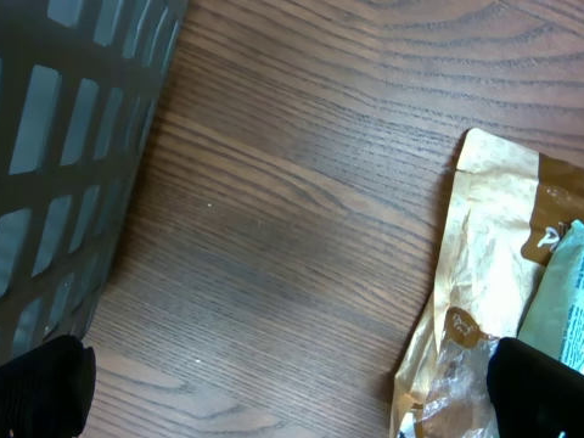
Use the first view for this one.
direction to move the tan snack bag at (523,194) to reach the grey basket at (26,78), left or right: left
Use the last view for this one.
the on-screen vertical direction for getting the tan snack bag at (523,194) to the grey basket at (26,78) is up
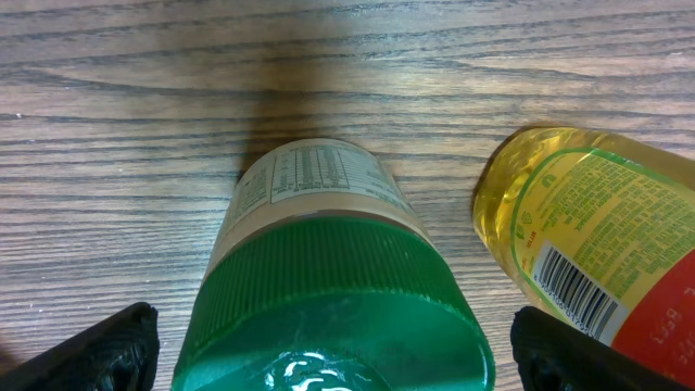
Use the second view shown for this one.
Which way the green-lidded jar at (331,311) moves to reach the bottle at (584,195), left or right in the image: right.
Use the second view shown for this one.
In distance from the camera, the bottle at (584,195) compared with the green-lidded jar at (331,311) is farther.
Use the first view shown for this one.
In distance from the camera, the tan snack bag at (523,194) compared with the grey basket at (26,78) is farther.
